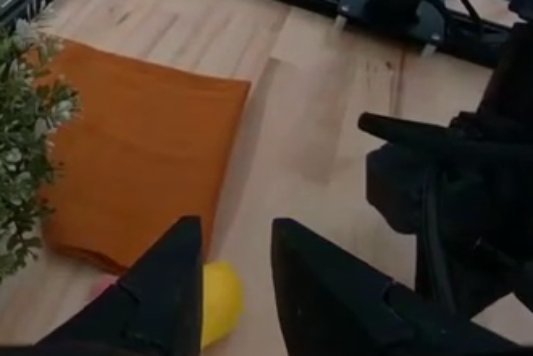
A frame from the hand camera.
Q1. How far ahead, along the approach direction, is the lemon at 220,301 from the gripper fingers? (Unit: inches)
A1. 7.1

